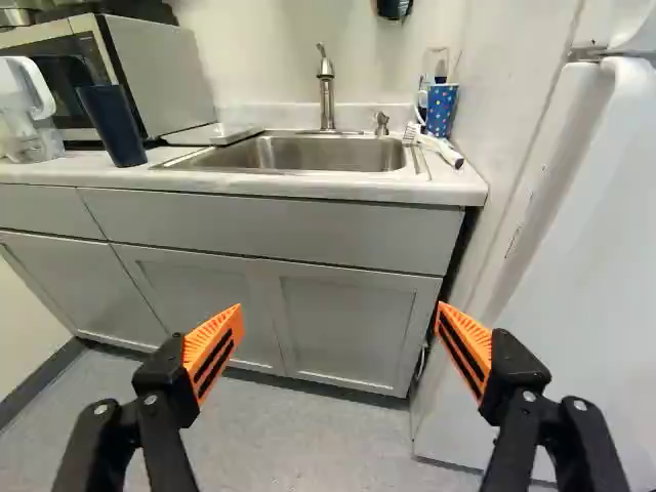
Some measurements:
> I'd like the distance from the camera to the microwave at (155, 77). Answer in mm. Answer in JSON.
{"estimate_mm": 714}
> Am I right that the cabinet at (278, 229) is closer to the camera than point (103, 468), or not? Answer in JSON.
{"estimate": false}
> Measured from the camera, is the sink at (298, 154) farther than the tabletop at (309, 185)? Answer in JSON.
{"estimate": true}
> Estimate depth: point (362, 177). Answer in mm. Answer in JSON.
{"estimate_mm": 472}
